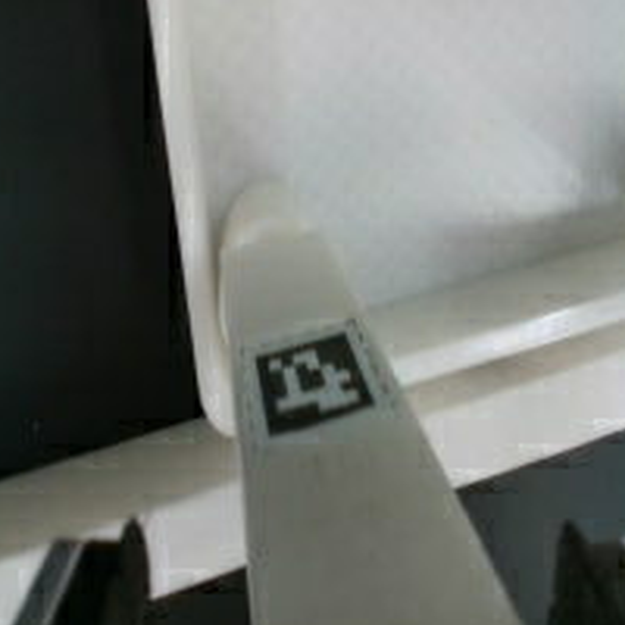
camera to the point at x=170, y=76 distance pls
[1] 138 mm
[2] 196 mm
[1]
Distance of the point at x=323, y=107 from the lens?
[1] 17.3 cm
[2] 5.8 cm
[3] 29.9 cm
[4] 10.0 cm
[1]
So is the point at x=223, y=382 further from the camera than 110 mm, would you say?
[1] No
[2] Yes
[2]
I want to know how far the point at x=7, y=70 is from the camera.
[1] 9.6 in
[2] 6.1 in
[2]
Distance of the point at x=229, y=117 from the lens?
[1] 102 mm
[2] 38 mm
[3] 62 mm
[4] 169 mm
[4]
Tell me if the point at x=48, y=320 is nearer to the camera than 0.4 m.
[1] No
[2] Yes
[2]
